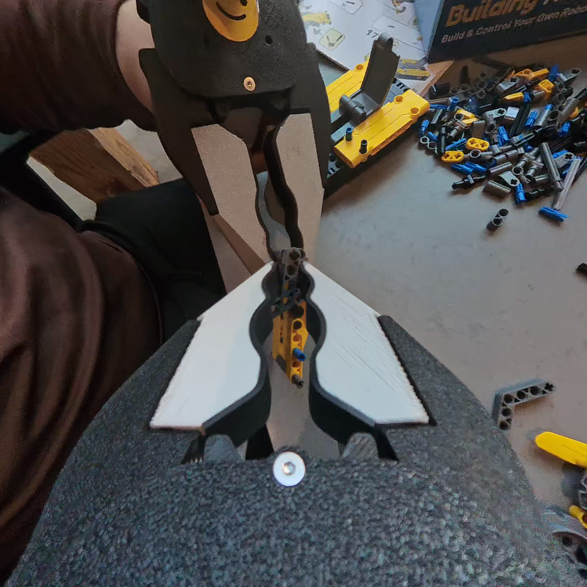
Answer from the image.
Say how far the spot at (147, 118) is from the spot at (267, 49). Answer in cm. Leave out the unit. 14
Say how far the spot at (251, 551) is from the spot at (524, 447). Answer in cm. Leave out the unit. 20
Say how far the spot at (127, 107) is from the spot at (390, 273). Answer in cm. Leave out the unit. 25
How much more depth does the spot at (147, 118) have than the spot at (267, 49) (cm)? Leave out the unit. 9
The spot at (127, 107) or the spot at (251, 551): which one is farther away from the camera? spot at (127, 107)
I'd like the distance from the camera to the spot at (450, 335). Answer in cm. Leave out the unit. 19
